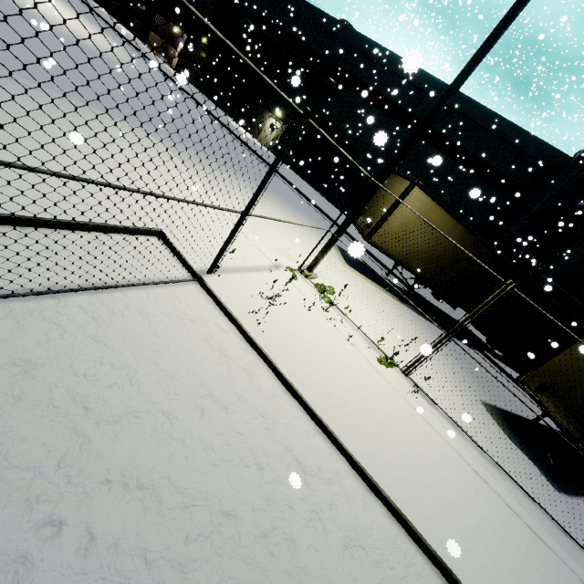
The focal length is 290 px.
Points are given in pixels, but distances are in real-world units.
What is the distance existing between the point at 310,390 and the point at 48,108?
791 cm

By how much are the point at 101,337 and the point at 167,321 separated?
83 centimetres

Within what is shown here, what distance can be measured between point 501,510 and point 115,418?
622cm

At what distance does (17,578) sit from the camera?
170 centimetres

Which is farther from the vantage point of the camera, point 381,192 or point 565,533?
point 381,192

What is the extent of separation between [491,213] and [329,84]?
15.8m

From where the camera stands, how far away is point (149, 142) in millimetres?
8430

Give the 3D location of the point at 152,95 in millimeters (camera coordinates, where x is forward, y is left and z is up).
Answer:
(15320, 7301, 10317)

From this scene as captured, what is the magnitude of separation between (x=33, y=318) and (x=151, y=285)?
4.89 feet

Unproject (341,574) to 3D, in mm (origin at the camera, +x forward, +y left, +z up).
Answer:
(2783, -474, -2692)

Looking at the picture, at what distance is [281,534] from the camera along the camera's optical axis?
2.74m

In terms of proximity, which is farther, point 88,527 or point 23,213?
point 23,213

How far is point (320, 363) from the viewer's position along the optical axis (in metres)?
5.03

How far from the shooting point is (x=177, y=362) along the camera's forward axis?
3.48 metres

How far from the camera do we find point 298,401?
4.19m

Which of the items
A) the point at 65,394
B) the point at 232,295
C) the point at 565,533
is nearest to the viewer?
the point at 65,394

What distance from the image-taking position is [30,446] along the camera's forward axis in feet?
7.07

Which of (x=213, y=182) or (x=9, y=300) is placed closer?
(x=9, y=300)

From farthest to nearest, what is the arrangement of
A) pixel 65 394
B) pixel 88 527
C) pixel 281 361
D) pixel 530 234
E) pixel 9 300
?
pixel 530 234, pixel 281 361, pixel 9 300, pixel 65 394, pixel 88 527

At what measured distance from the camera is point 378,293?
1222cm

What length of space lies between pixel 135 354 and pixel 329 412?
8.84ft

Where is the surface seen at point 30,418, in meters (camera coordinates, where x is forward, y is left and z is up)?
(2.28, 2.04, -0.99)

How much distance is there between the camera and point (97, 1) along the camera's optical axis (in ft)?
123
